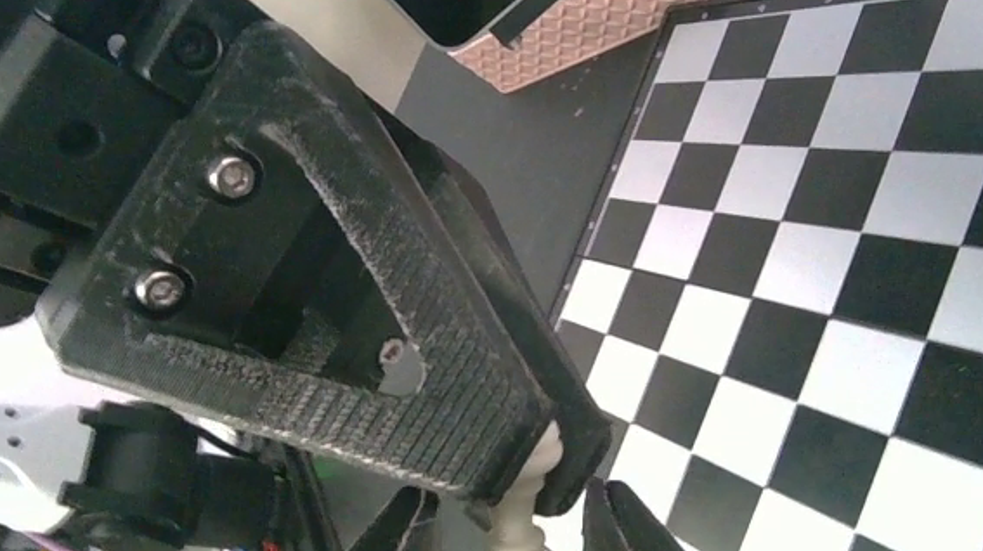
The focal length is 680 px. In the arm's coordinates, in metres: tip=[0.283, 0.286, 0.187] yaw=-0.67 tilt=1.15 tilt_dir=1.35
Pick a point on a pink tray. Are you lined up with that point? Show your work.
Pink tray: pixel (621, 6)
Spot straight below the gripper: (512, 517)
Gap right in the picture ≈ -0.059 m (measured parallel to the ground, though from here the point appears right of the landing spot)
Gap up in the picture ≈ 0.292 m
Picture right, in the arm's axes = (cos(yaw), sin(yaw)) = (cos(-0.67), sin(-0.67)) = (0.784, -0.621)
Picture up, in the arm's axes = (-sin(yaw), cos(yaw)) = (0.621, 0.784)
Move = gap right * picture right + gap up * picture up = -0.059 * (0.784, -0.621) + 0.292 * (0.621, 0.784) = (0.135, 0.266) m
Goal = tip + move = (0.283, 0.286) + (0.135, 0.266) = (0.418, 0.552) m
Length of the move = sqrt(0.135^2 + 0.266^2) = 0.298 m
Lined up (within 0.02 m)? 0.298 >= 0.02, so no
